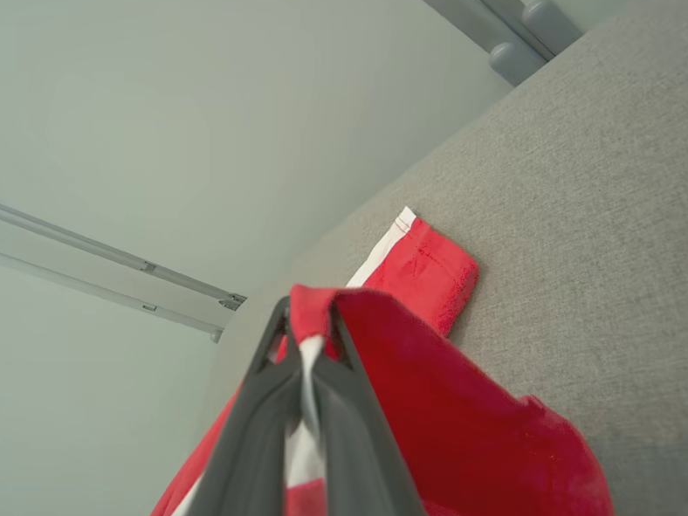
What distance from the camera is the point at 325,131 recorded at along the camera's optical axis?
2.373 feet

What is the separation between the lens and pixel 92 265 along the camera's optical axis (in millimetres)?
1020

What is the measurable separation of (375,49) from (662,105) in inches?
18.35

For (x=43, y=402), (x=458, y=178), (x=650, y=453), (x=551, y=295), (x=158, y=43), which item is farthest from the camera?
(x=43, y=402)

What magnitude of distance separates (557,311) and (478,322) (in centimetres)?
4.5

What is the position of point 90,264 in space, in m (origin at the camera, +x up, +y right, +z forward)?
(-0.015, -0.644, 1.016)

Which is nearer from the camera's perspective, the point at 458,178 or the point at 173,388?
the point at 458,178

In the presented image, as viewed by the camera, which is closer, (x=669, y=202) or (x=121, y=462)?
(x=669, y=202)

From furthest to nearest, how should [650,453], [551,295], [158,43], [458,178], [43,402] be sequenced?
[43,402] → [158,43] → [458,178] → [551,295] → [650,453]

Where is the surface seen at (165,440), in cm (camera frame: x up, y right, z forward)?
(-42.7, -41.6, 94.1)

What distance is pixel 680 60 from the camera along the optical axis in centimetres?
21.1

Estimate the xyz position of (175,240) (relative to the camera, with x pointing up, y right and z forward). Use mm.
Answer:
(41, -394, 964)

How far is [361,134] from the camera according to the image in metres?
0.728

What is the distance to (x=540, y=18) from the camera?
0.566 m

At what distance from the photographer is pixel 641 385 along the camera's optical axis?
0.174 m

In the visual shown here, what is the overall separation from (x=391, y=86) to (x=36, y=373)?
927mm

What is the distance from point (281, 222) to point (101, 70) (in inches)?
16.93

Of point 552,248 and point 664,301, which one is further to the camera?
point 552,248

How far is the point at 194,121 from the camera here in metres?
0.714

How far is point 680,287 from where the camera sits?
0.176m

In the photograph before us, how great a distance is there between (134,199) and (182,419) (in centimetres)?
54.6

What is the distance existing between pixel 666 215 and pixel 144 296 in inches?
44.51

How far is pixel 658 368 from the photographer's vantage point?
172 millimetres
